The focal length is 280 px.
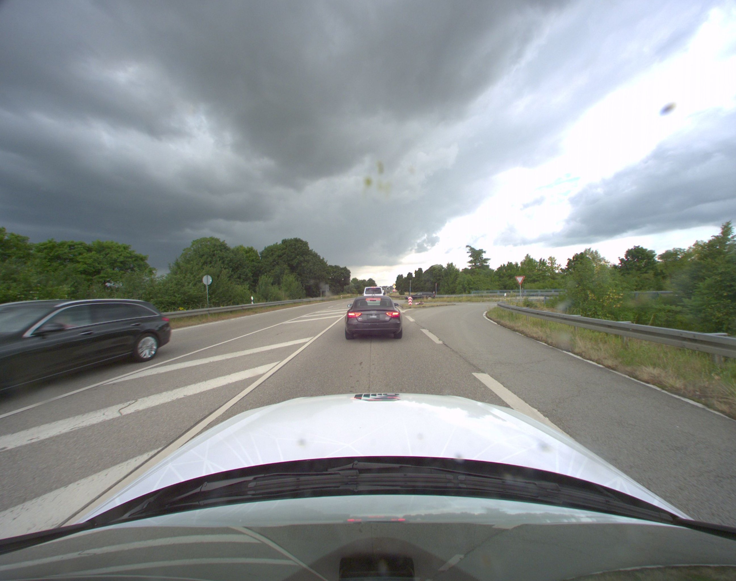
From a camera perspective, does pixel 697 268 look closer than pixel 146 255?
Yes

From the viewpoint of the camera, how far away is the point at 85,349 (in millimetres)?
4941

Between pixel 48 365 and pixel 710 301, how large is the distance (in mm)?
20504

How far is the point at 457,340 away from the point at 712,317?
11.5 metres

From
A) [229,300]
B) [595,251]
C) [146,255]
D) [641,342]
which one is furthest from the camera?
[595,251]

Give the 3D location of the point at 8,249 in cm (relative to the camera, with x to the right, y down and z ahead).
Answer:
(-3227, -343, 2437)

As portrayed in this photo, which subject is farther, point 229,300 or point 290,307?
point 290,307

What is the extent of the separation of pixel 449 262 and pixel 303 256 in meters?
38.6

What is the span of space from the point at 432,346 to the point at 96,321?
8.17m

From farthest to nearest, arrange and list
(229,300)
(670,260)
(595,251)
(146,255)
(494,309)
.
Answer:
(595,251) → (670,260) → (146,255) → (229,300) → (494,309)

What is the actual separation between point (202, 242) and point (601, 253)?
3178 inches

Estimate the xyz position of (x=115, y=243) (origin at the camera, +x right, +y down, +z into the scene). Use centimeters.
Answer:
(-3417, -598, 3659)

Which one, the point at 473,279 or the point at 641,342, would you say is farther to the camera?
the point at 473,279

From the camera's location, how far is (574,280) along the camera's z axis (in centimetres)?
1730

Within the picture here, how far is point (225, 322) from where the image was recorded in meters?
14.6

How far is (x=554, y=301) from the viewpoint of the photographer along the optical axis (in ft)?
84.8

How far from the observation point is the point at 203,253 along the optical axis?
4136 cm

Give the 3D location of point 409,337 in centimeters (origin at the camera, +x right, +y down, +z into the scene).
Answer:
(117, 156, 901)

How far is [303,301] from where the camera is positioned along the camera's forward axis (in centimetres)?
3570

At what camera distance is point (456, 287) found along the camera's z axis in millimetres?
54834

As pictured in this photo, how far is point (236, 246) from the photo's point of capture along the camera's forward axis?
55063 mm

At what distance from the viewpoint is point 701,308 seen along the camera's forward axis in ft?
39.6

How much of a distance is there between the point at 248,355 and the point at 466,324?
9214 millimetres
